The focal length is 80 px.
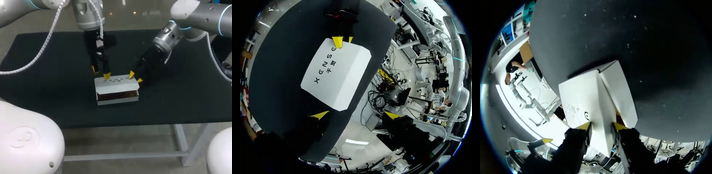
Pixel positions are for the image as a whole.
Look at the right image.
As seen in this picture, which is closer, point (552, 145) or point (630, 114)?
point (630, 114)

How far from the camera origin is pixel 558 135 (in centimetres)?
272.3

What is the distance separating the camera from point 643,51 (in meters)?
0.07

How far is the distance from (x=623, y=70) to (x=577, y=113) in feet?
0.37

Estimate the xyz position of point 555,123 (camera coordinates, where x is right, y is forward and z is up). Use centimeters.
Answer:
(-204.0, 268.5, -134.9)

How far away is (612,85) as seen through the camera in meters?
0.09

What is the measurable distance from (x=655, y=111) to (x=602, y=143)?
11.0cm

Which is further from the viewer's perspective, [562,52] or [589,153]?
[589,153]

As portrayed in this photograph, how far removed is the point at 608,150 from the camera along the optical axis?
0.11 m

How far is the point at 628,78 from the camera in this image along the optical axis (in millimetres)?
105

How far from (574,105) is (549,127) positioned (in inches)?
139.29

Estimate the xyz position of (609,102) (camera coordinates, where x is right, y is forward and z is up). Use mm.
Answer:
(11, 99, -12)

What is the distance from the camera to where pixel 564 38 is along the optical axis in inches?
4.59

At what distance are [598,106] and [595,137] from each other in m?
0.07

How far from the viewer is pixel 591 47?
104 millimetres

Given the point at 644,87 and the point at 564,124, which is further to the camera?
the point at 564,124

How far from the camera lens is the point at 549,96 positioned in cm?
270.1
